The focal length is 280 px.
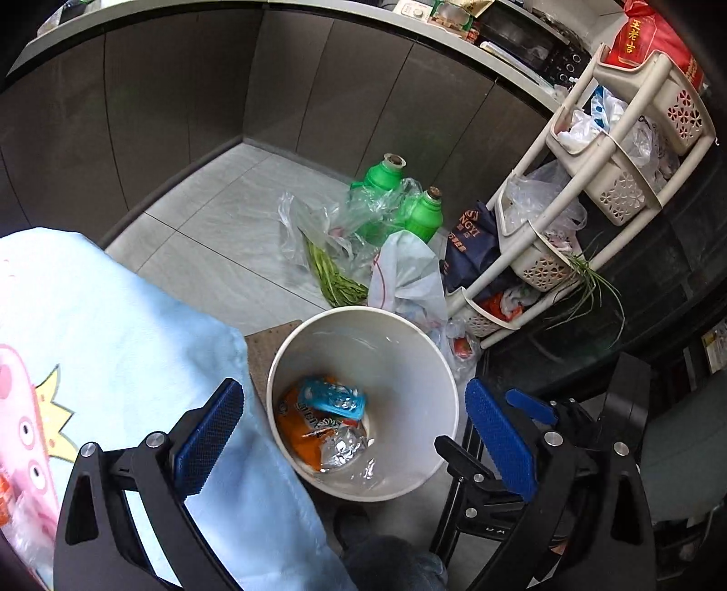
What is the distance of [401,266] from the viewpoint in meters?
0.74

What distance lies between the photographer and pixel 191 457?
0.06 metres

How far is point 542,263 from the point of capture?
546mm

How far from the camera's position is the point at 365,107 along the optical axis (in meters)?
0.85

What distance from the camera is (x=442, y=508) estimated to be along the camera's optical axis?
62.9 centimetres

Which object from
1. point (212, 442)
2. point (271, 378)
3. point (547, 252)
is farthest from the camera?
point (547, 252)

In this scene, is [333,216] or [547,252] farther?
[333,216]

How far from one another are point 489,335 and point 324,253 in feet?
1.97

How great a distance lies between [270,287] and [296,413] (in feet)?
1.62

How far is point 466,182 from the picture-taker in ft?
3.12

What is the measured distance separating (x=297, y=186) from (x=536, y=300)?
984 millimetres

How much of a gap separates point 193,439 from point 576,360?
70.5 centimetres

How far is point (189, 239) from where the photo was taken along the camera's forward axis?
79.0cm

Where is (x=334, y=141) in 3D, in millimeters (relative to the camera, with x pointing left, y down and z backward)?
(92, -681, -1014)

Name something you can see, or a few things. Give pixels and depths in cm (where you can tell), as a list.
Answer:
- white trash bin (409, 337): 31.0 cm
- orange snack bag (298, 432): 38.4 cm
- white basket rack (591, 150)
- blue-faced foil packet (334, 400): 40.6 cm

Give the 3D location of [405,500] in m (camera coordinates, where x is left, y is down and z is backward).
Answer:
(-0.134, 0.533, -0.619)

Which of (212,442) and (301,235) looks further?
(301,235)

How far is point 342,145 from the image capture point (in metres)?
1.02
